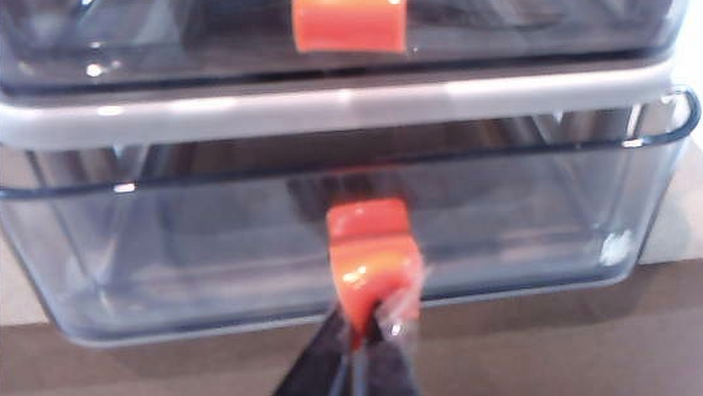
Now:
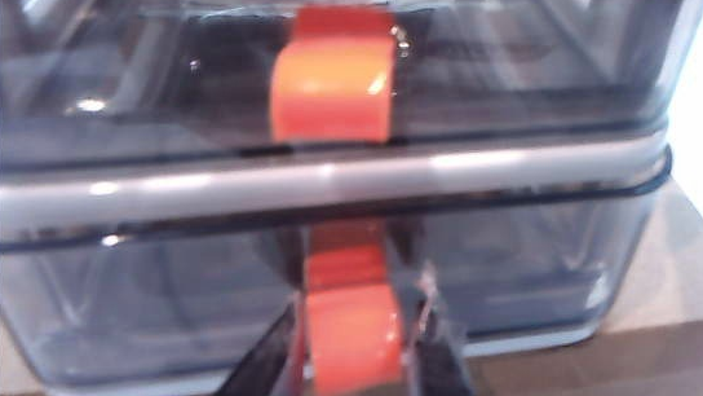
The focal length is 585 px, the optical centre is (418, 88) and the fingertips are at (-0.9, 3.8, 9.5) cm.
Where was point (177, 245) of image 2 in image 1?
[200, 190]
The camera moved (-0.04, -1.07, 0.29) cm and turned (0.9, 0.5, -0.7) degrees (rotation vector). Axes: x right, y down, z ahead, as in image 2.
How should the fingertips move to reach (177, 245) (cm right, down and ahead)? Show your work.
Same point in image 1: (200, 190)
Lens distortion: small
Corrected for the turn = (200, 190) rotated by (-0.9, -0.5, 0.7) degrees = (192, 197)
Shift in y = 197 − 245 = -48 px
Pixels from centre = 197 − 88 = 109 px
Depth = (focal length × move down − pixels from centre × move ahead) ÷ shift = (585 × (-1.07) − 109 × 0.29) ÷ (-48) = (-625.95 − 31.61) ÷ (-48) = -657.56 ÷ (-48) = 13.7 cm
Right of the camera = (x − centre x) × depth ÷ focal length = (177 − 418) × 13.7 ÷ 585 = -5.6 cm
Down from the camera = (y − centre y) × depth ÷ focal length = (245 − 88) × 13.7 ÷ 585 = 3.7 cm
From the fingertips = (right, down, depth) − fingertips = (-5.6, 3.7, 13.7) − (-0.9, 3.8, 9.5) = (-4.7, -0.1, 4.2) cm
Between the fingers? no
